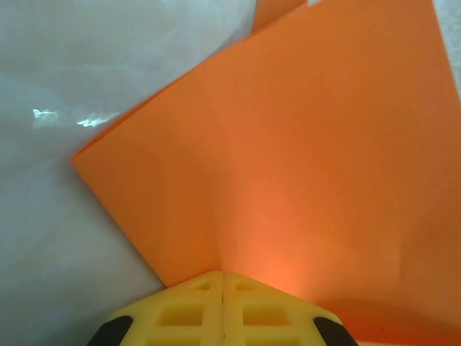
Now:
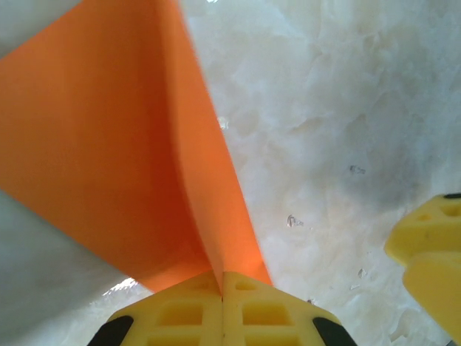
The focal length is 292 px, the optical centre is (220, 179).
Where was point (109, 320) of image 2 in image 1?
on the gripper
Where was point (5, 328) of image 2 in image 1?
out of view
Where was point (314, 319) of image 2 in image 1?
on the gripper
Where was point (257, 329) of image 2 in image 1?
on the gripper
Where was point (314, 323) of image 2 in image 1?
on the gripper
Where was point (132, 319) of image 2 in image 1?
on the gripper
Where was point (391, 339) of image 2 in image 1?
out of view
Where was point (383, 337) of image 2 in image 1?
out of view
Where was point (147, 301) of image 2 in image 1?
on the gripper
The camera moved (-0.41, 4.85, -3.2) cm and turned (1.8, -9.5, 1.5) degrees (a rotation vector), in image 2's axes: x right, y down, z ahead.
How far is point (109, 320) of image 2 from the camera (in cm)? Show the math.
Same point in image 1: it moves with the camera, so can't triangulate
Depth by eye ≈ 6.3 cm
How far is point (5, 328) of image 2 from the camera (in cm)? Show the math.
Same point in image 1: out of view, so can't triangulate
Depth by eye ≈ 8.5 cm
